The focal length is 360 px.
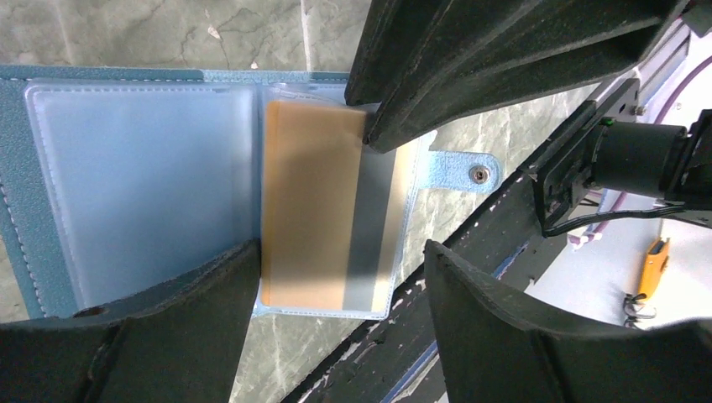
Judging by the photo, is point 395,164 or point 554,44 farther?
point 395,164

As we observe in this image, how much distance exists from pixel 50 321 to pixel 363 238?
97 mm

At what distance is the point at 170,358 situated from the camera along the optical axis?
3.10 inches

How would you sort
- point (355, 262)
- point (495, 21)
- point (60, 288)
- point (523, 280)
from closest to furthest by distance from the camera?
point (495, 21)
point (60, 288)
point (355, 262)
point (523, 280)

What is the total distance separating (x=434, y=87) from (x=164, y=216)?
0.316 feet

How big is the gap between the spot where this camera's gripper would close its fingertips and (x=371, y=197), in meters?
0.026

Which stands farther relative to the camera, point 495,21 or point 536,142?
point 536,142

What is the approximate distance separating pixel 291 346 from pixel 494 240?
17.6 centimetres

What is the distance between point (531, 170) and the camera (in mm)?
289

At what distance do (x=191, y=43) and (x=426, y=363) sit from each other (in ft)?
0.785

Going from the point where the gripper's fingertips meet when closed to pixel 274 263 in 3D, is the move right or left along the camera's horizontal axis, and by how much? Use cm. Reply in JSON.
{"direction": "left", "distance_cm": 2.6}

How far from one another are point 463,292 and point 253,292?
3.26 inches

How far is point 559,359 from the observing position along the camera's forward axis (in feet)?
0.167

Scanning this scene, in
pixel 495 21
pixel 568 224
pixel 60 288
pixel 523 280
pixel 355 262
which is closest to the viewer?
pixel 495 21

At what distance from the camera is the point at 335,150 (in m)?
0.130

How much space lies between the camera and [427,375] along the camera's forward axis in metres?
0.260

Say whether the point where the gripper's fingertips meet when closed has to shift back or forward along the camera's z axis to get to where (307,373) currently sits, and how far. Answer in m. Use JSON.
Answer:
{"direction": "forward", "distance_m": 0.044}

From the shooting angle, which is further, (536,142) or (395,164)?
(536,142)

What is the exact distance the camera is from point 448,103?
0.109 m

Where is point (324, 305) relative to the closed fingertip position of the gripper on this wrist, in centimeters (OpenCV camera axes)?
(-0.7, 2.5, 0.2)

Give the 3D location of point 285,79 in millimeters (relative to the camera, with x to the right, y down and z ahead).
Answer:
(-28, -50, 144)

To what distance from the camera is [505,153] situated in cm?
26.1

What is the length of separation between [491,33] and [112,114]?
105 millimetres

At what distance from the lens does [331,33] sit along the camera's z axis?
0.498ft

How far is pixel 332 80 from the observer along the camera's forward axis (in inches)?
6.16

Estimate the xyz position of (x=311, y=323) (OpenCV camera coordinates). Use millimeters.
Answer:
(-22, 61, 186)

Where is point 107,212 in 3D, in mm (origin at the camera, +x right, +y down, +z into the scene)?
(-77, 3, 112)
